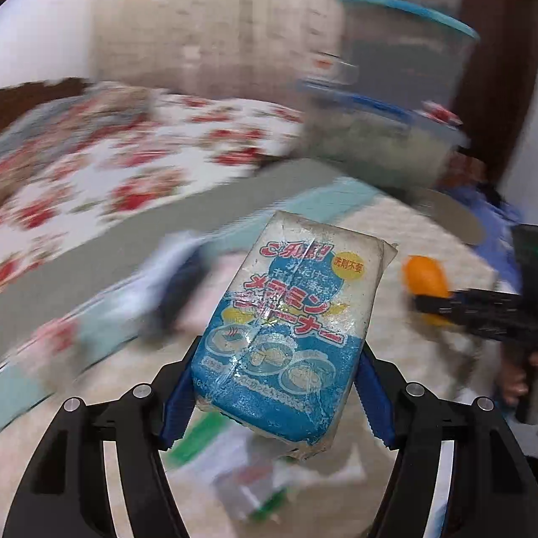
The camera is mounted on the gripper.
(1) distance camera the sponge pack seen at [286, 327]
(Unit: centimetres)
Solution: 9.7 centimetres
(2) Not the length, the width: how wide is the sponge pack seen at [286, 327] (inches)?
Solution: 2.4 inches
